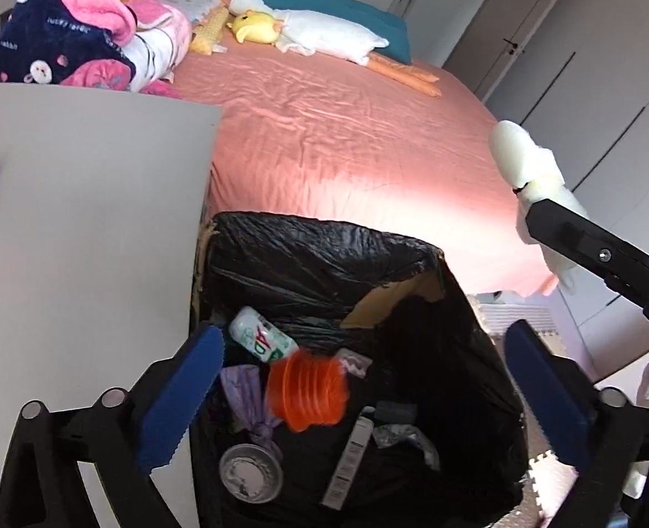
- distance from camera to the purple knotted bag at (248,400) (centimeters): 42.2
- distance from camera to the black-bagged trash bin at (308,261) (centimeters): 43.4
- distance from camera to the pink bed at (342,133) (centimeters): 95.7
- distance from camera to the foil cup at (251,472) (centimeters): 36.8
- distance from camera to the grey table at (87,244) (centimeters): 19.5
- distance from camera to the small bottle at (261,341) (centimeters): 47.2
